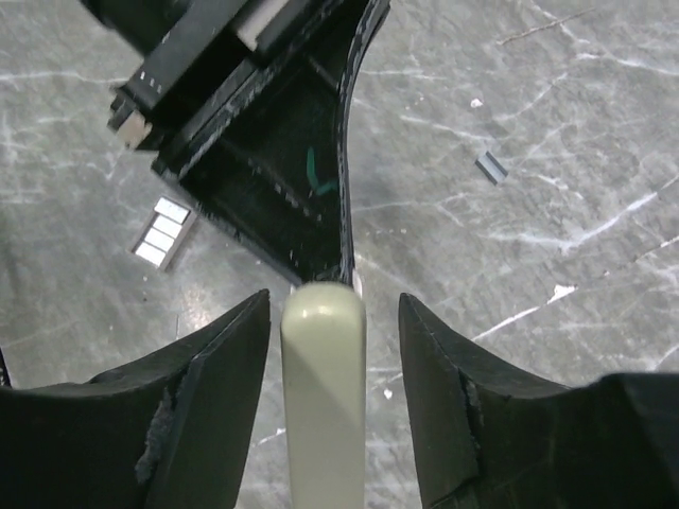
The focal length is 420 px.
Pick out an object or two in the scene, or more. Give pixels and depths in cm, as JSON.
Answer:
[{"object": "white ridged strip", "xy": [164, 228], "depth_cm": 33.1}, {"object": "stapler", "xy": [324, 403], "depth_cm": 13.9}]

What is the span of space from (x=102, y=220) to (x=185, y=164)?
0.251 metres

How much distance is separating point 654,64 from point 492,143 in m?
0.178

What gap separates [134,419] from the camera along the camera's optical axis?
57 mm

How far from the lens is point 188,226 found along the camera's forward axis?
1.098 feet

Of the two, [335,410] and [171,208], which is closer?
[335,410]

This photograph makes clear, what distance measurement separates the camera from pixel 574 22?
38.8cm

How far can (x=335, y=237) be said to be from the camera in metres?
0.158

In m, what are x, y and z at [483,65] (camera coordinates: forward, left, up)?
(0.376, -0.123, 0.170)

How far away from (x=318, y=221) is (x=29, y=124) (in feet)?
1.122

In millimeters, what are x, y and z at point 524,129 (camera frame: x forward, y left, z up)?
(364, -155, 107)

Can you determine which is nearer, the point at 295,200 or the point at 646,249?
the point at 295,200

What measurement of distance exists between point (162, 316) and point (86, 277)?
0.070 metres

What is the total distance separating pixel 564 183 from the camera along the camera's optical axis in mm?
354

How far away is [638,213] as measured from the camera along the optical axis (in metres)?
0.351

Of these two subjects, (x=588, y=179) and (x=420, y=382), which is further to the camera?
(x=588, y=179)

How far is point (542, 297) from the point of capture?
1.095 ft

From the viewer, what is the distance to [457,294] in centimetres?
33.2
